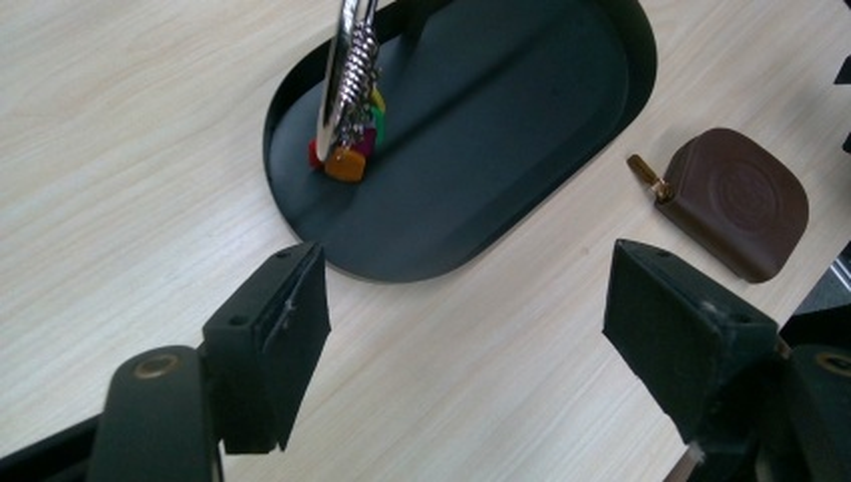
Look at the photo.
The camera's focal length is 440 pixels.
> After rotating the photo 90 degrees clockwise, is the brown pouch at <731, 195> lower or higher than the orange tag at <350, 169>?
lower
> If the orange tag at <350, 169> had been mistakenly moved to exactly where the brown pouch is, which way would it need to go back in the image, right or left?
left
